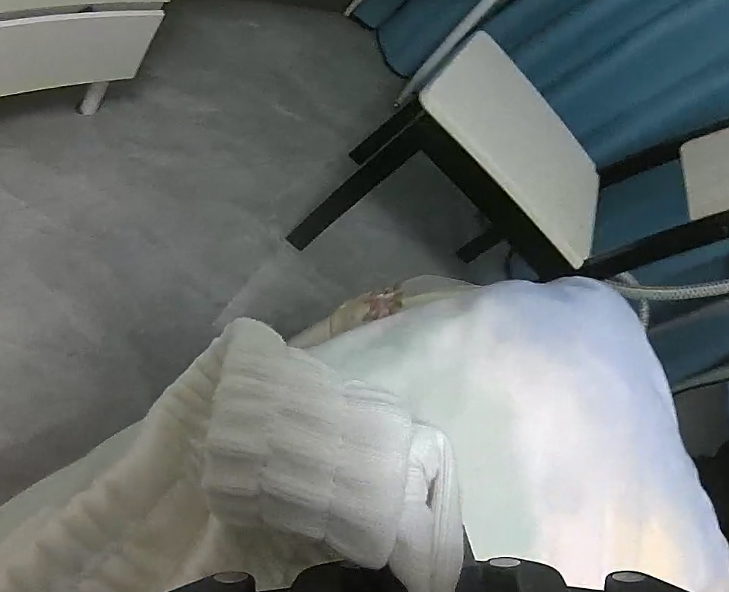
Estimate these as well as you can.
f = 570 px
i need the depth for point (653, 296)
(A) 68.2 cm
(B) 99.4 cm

B

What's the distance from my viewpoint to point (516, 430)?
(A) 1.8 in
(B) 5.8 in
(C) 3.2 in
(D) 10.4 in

D

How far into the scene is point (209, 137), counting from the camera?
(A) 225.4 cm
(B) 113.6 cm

B

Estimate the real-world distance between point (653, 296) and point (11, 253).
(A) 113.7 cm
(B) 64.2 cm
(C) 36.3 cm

A

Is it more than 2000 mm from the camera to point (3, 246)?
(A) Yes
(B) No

B

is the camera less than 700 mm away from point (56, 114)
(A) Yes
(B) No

B

